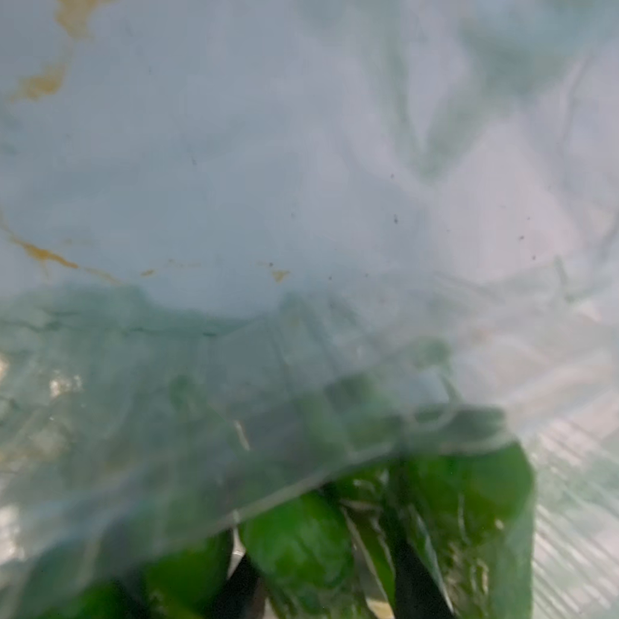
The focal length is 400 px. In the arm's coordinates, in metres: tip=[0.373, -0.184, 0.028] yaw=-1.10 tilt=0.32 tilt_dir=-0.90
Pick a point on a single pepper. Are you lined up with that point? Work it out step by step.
Single pepper: at (296, 555)
Spot straight below the gripper: (319, 569)
Error right in the image ≈ -0.008 m
Error up in the image ≈ 0.015 m
Image right, in the arm's axes = (cos(yaw), sin(yaw)) = (cos(-1.10), sin(-1.10)) = (0.454, -0.891)
Image up, in the arm's axes = (-sin(yaw), cos(yaw)) = (0.891, 0.454)
Move = error right · image right + error up · image up = -0.008 · (0.454, -0.891) + 0.015 · (0.891, 0.454) = (0.010, 0.014) m
Goal = tip + move = (0.373, -0.184) + (0.010, 0.014) = (0.383, -0.170) m
Distance to move = √(0.010² + 0.014²) = 0.017 m
Lined up (within 0.02 m)? 0.017 < 0.02, so yes
